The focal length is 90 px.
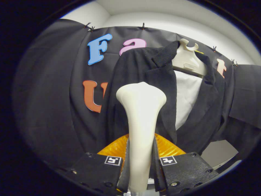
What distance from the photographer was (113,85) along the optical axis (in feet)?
0.723

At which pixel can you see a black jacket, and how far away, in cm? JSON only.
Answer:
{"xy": [140, 70], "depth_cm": 19.9}

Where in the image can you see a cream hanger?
[188,58]

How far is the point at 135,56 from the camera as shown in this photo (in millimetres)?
208

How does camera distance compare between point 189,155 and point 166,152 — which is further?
point 166,152

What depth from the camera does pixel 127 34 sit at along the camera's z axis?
0.615 meters

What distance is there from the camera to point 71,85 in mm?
722

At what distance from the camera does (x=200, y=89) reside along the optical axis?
6.68 inches

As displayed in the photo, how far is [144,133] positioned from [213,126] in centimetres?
25.8

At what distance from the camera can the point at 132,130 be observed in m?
0.116

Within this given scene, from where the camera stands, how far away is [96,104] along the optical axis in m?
0.729

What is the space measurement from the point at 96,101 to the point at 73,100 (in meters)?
0.271

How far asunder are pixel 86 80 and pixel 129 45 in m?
0.519

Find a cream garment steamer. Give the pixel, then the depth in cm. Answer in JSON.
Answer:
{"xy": [140, 122], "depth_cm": 11.5}

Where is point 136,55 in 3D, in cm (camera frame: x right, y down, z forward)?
(1.1, -13.0, 20.6)

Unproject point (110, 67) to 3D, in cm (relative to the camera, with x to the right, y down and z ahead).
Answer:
(-17.4, -28.4, 67.1)

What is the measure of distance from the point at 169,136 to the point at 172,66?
8.02 inches

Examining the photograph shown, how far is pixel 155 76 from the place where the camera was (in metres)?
0.192

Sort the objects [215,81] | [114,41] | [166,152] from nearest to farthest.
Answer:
[166,152] → [215,81] → [114,41]

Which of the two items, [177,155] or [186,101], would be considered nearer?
[177,155]
